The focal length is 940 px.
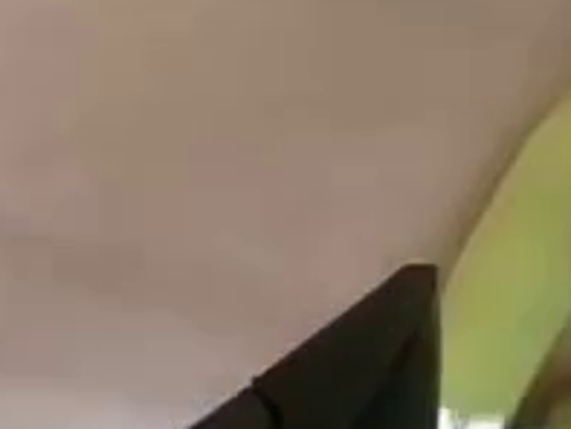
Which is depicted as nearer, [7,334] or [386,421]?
[386,421]

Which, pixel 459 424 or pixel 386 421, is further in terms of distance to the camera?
pixel 459 424

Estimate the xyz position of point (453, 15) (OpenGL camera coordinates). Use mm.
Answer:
(22, 26, -120)

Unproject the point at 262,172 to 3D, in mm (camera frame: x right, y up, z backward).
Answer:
(-3, 6, -132)

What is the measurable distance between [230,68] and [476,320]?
1.84 inches

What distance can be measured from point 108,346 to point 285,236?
1.20 inches

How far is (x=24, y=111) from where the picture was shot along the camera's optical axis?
129 mm

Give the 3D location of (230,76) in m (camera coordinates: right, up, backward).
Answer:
(-0.007, 0.018, -0.126)

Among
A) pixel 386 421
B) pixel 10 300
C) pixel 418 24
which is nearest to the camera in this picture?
pixel 386 421

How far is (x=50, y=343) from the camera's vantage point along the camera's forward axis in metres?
0.14

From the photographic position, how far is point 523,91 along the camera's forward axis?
0.12m

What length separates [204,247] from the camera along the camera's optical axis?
13.7 centimetres

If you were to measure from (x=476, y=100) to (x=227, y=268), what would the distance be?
0.04 metres

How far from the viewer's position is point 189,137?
13.0 centimetres

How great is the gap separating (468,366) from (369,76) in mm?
42

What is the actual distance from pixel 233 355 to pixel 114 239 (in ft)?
0.08

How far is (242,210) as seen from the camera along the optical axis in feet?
0.44

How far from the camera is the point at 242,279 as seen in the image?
0.14 m

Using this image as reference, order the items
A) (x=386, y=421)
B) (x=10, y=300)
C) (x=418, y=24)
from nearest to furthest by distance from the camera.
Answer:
(x=386, y=421) < (x=418, y=24) < (x=10, y=300)

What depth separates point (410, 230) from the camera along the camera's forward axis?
0.443 ft

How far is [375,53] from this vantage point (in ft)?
0.41

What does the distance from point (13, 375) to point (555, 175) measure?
0.269 ft
